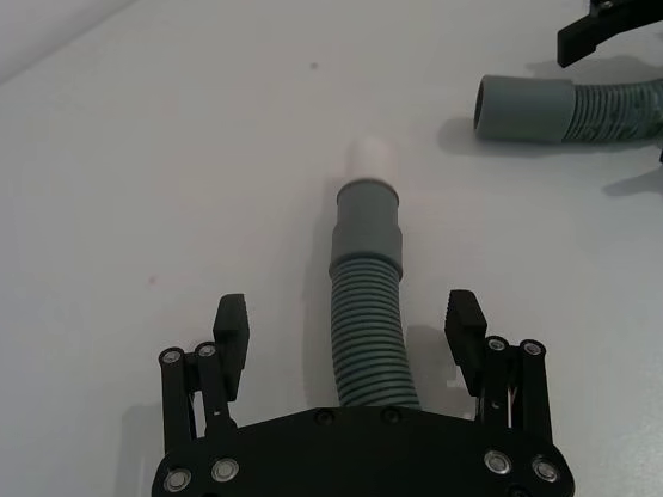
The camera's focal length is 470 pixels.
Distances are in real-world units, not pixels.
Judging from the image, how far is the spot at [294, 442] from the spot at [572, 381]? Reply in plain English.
That's roughly 115mm.
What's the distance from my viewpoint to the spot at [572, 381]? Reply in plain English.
Approximately 165mm.
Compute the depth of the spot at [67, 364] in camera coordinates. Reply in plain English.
It's 162mm away.
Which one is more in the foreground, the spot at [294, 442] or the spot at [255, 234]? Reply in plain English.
The nearer one is the spot at [294, 442].
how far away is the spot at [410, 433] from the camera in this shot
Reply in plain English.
It's about 103mm away.
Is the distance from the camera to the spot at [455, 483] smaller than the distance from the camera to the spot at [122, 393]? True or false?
True.
